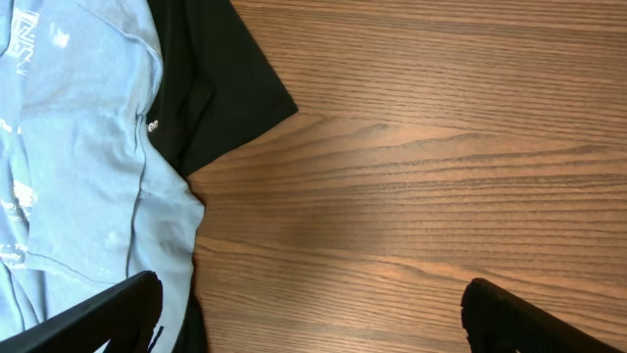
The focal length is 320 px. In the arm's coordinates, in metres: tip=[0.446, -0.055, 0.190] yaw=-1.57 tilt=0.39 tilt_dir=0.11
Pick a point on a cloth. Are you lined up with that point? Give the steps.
Cloth: pixel (101, 216)
Where the gripper would land: (323, 200)
Error right in the image ≈ -0.186 m
Error up in the image ≈ -0.012 m
Image right, in the arm's axes = (cos(yaw), sin(yaw)) = (cos(-1.57), sin(-1.57)) = (0.001, -1.000)
Image up, in the arm's axes = (-sin(yaw), cos(yaw)) = (1.000, 0.001)
Move = error right × image right + error up × image up = -0.186 × (0.001, -1.000) + (-0.012) × (1.000, 0.001) = (-0.012, 0.186) m
Goal = tip + move = (0.446, -0.055) + (-0.012, 0.186) = (0.434, 0.131) m
Length of the move = √((-0.012)² + 0.186²) = 0.186 m
Lined up (within 0.02 m)? 0.186 ≥ 0.02, so no
